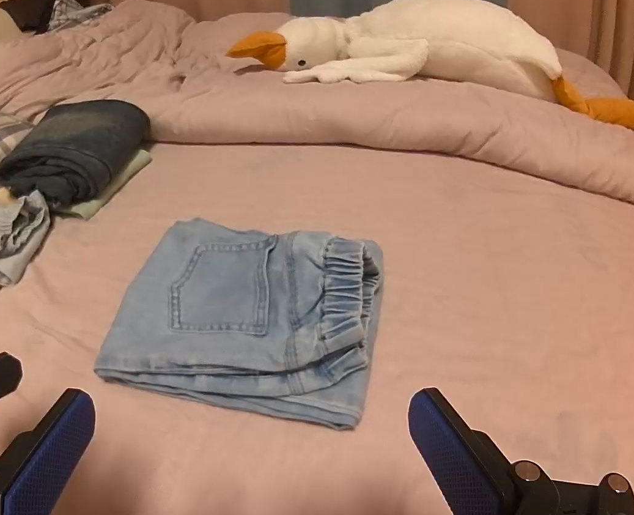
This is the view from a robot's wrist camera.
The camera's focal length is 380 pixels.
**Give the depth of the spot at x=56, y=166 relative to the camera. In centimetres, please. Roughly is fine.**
around 42 cm

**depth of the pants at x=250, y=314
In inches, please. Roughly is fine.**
around 12 in

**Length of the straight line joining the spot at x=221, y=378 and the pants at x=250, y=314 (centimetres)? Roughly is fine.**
around 6 cm

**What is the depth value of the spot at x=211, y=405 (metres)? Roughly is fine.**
around 0.26 m

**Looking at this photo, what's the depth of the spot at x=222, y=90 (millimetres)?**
around 587 mm

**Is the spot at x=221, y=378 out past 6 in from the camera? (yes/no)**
yes

